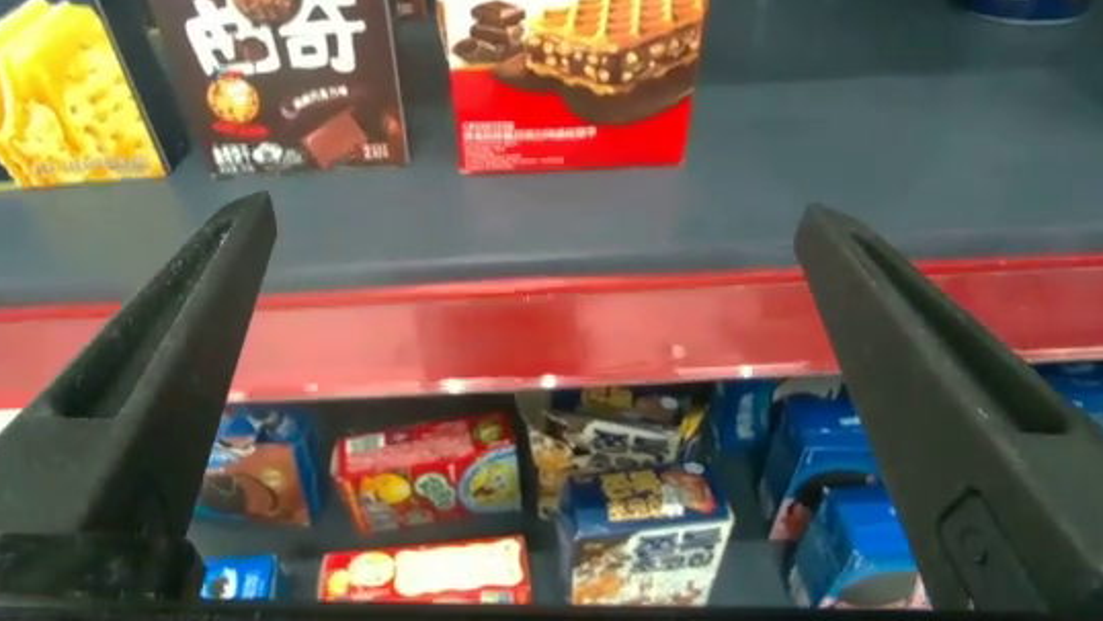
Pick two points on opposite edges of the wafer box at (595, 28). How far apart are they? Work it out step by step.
Physical size ≈ 10.0 cm
Endpoints: (439, 28), (704, 28)
Size in pixels = 704 - 439 = 265 px
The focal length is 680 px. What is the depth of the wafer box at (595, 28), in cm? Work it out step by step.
Depth = focal length × physical size / size in pixels = 680 × 10.0 / 265 = 25.7 cm
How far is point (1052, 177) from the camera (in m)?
0.28
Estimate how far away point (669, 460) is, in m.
0.50
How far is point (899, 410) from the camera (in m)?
0.09
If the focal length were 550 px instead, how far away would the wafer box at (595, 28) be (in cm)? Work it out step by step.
Depth = focal length × physical size / size in pixels = 550 × 10.0 / 265 = 20.8 cm
